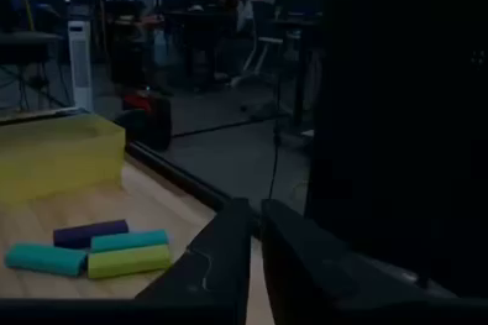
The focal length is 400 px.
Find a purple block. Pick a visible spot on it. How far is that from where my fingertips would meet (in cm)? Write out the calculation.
Where the fingertips would meet: at (256, 216), depth ~ 10.9 cm
Purple block: at (72, 237), depth ~ 40.5 cm
Forward = object depth - fingertip depth = 40.5 - 10.9 = 29.6 cm
Right of the fingertips ~ -15.7 cm
Down from the fingertips ~ 7.3 cm
Distance = sqrt(forward**2 + right**2 + down**2) = sqrt(29.6**2 + (-15.7)**2 + 7.3**2) = 34.3 cm
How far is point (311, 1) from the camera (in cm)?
282.3
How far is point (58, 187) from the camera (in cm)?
52.1
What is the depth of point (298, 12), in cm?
296.1
